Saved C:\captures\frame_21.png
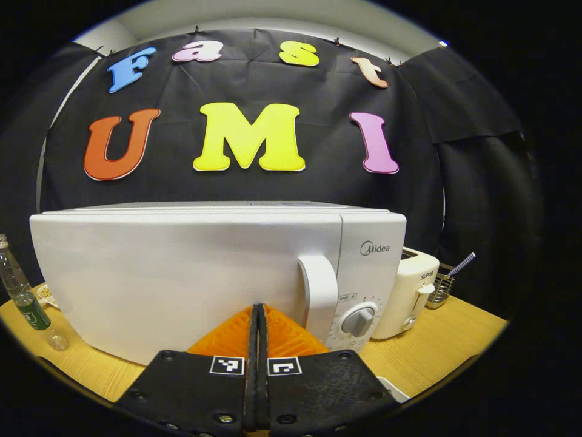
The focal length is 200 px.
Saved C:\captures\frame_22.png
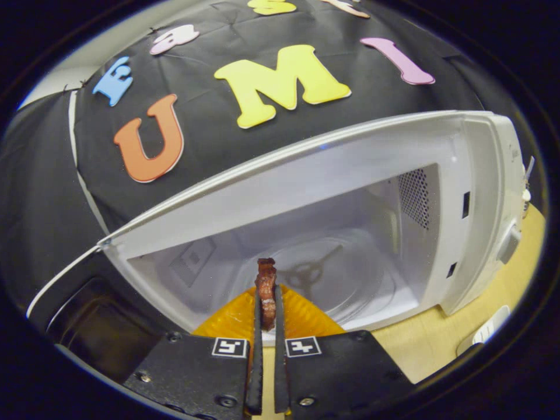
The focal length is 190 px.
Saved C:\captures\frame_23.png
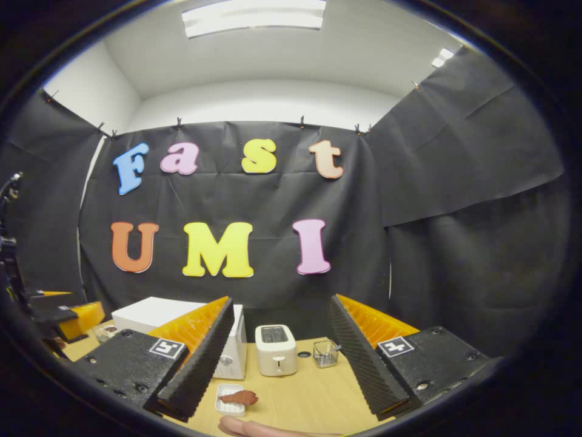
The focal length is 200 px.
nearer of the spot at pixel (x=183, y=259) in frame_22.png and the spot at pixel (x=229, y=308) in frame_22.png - the spot at pixel (x=229, y=308) in frame_22.png
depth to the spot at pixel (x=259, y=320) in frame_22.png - 8.3 centimeters
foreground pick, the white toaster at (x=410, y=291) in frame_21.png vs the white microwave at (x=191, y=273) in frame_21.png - the white microwave
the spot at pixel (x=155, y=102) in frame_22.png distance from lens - 43.7 centimeters
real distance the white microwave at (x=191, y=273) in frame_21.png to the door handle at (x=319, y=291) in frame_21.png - 8.6 centimeters
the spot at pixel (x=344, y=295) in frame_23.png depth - 89.2 centimeters
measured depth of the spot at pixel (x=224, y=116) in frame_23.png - 120.1 centimeters
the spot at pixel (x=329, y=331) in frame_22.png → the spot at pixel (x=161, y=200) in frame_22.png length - 62.3 centimeters
